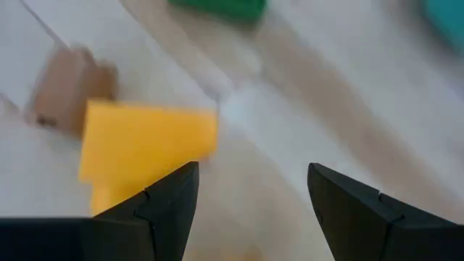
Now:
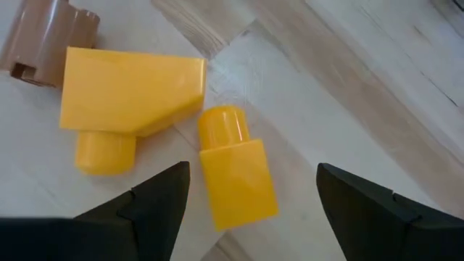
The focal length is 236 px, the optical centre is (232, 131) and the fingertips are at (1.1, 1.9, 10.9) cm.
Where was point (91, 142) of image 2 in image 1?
[106, 194]
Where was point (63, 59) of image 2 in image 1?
[84, 111]
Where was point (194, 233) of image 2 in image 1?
out of view
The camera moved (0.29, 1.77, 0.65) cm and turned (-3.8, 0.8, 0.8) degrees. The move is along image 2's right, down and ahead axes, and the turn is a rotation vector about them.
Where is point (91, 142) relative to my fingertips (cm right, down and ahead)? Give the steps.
Match in image 1: (106, 194)
Lens distortion: small
Without the rotation = (106, 194) rotated by (3.8, -0.8, -0.8) degrees = (105, 180)
Parallax in y = 180 - 142 = 38 px
Pixels from centre = 180 - 131 = 49 px
Depth = (focal length * move down - pixels from centre * move ahead) / parallax = (236 * 1.77 - 49 * 0.65) / 38 = (417.72 - 31.85) / 38 = 385.87 / 38 = 10.2 cm
Right of the camera = (x - centre x) * depth / focal length = (91 - 232) * 10.2 / 236 = -6.1 cm
Down from the camera = (y - centre y) * depth / focal length = (142 - 131) * 10.2 / 236 = 0.5 cm
Offset = (right, down, depth) - fingertips = (-6.1, 0.5, 10.2) - (1.1, 1.9, 10.9) = (-7.2, -1.4, -0.7) cm
If I closed now, would that point be between the fingertips? no
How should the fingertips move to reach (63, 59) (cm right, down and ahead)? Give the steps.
Match in image 1: (84, 111)
Lens distortion: small
Without the rotation = (84, 111) rotated by (3.8, -0.8, -0.8) degrees = (78, 97)
Parallax in y = 97 - 59 = 38 px
Pixels from centre = 97 - 131 = -34 px
Depth = (focal length * move down - pixels from centre * move ahead) / parallax = (236 * 1.77 - (-34) * 0.65) / 38 = (417.72 - (-22.1)) / 38 = 439.82 / 38 = 11.6 cm
Right of the camera = (x - centre x) * depth / focal length = (63 - 232) * 11.6 / 236 = -8.3 cm
Down from the camera = (y - centre y) * depth / focal length = (59 - 131) * 11.6 / 236 = -3.5 cm
Offset = (right, down, depth) - fingertips = (-8.3, -3.5, 11.6) - (1.1, 1.9, 10.9) = (-9.4, -5.4, 0.7) cm
If I closed now, would that point be between the fingertips? no
